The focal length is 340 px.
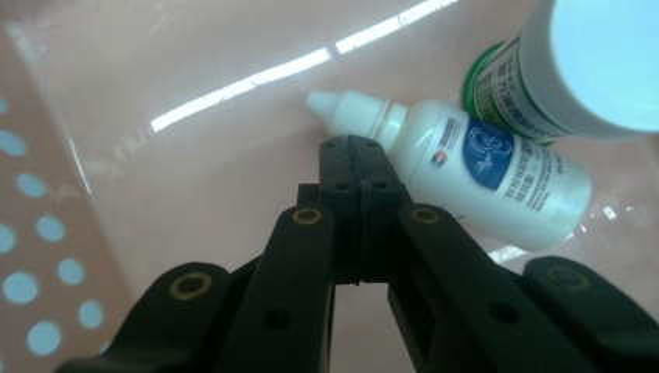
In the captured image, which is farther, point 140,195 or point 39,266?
point 140,195

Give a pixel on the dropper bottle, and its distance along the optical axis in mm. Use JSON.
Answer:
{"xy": [474, 176], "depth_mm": 94}

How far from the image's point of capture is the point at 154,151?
12.5 cm

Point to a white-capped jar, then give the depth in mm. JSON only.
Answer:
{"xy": [574, 66], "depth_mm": 67}

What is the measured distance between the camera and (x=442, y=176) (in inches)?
3.69

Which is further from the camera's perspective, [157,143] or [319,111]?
[157,143]

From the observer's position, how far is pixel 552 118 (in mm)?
79

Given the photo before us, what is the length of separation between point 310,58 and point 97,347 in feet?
0.39

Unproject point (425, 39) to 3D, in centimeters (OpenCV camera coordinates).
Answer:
(3.5, -5.3, 12.0)

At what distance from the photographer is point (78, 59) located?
0.407ft

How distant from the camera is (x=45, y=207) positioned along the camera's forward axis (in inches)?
4.28

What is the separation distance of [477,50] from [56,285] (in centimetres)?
15.9

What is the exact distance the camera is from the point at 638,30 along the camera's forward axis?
0.07m

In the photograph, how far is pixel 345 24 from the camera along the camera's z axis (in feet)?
0.40

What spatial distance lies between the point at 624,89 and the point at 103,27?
15.9cm

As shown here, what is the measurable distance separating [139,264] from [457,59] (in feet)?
0.46

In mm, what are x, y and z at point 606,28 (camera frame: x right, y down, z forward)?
(55, -31, 66)

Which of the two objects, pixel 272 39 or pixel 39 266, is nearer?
pixel 39 266

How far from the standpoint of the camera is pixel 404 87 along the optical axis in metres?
0.12
